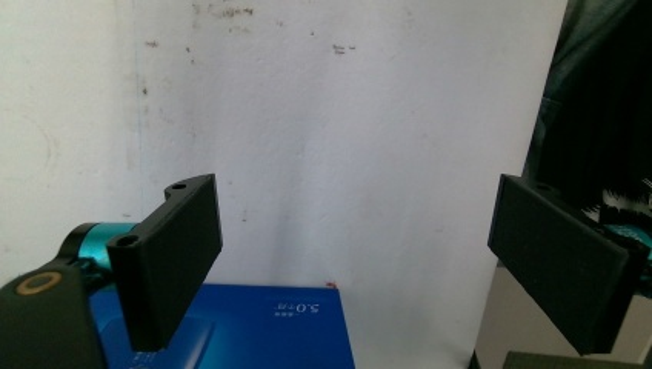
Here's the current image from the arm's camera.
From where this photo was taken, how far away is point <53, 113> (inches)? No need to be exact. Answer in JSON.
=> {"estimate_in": 9}
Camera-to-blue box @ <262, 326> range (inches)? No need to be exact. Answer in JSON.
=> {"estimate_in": 9}
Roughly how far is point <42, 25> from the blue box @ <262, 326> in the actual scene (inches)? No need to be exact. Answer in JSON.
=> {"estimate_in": 10}
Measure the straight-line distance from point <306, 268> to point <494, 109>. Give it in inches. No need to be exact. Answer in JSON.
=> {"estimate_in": 8}
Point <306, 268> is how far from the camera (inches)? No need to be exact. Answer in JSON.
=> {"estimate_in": 11}
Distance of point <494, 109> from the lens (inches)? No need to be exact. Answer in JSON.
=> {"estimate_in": 10}
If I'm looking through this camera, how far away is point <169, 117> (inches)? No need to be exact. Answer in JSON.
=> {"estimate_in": 9}
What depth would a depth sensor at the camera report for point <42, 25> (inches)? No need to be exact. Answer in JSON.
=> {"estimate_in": 8}
